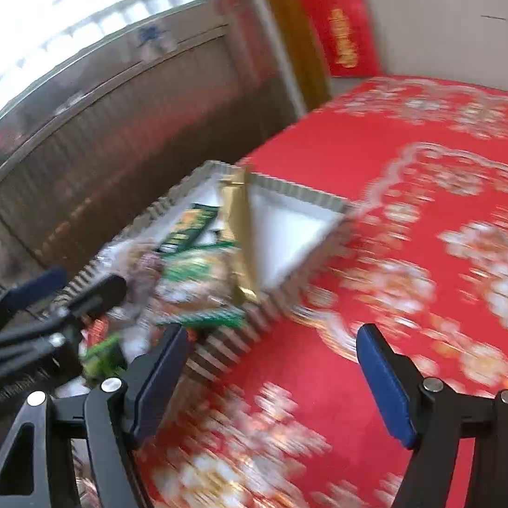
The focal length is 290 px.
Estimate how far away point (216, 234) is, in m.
0.30
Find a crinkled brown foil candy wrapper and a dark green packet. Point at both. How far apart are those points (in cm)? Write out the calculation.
Crinkled brown foil candy wrapper: at (234, 212), depth ≈ 25.7 cm
Dark green packet: at (196, 219), depth ≈ 32.8 cm
Difference in the image plane ≈ 5.5 cm
Depth difference = 32.8 - 25.7 = 7.1 cm
Distance = √(difference in the image plane² + depth difference²) = √(5.5² + 7.1²) = 9.0 cm
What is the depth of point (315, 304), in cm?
21.4
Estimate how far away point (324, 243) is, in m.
0.22
